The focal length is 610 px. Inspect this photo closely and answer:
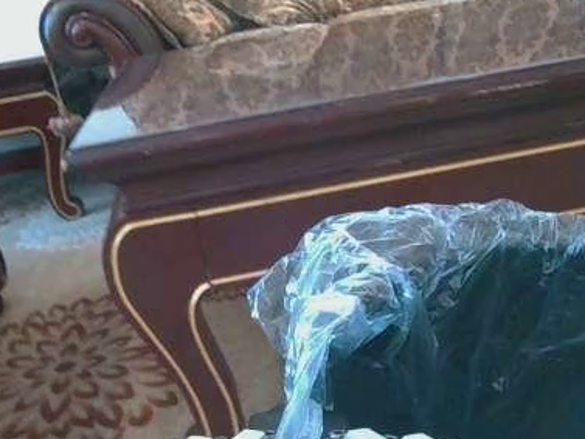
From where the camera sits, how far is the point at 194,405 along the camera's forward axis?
30.77 inches

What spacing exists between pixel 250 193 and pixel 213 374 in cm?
24.9

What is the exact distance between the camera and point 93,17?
1635mm

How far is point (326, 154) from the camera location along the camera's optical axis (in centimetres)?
69.1

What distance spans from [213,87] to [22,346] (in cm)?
73.5

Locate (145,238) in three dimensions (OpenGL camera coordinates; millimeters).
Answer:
(-168, -22, -690)

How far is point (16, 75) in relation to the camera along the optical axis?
1.701 meters

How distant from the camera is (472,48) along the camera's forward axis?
2.787 feet

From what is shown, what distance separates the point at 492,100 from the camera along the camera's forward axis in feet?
2.247

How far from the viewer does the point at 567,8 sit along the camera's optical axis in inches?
43.22

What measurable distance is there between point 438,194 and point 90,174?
15.52 inches

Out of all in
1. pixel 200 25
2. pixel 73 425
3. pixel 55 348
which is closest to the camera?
pixel 73 425

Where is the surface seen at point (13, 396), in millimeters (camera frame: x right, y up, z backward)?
(-513, -324, -1067)

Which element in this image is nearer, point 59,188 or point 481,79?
point 481,79

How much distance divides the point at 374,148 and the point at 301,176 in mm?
87

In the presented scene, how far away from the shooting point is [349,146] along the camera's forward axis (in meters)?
0.692

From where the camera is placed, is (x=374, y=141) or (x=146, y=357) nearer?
(x=374, y=141)
